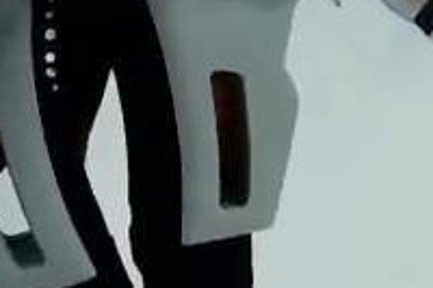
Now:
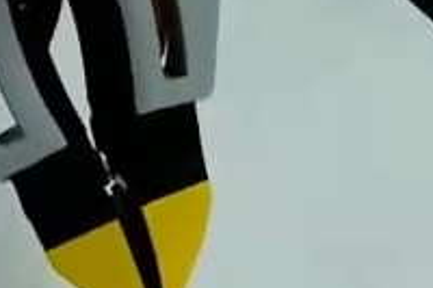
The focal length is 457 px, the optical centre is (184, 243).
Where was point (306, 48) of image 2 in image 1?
[358, 123]
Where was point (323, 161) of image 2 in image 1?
[365, 254]
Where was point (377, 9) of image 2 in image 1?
[429, 83]
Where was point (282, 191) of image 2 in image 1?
[320, 287]
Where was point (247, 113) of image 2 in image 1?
[293, 195]
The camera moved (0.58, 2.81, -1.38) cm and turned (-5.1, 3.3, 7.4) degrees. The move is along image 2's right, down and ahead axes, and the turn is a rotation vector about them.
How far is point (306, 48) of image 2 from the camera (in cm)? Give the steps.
In image 1: (358, 123)
Lens distortion: too large to triangulate
Depth by eye ≈ 49.5 cm
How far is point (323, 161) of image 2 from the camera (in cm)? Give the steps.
In image 1: (365, 254)
Lens distortion: too large to triangulate
Depth by eye ≈ 35.5 cm
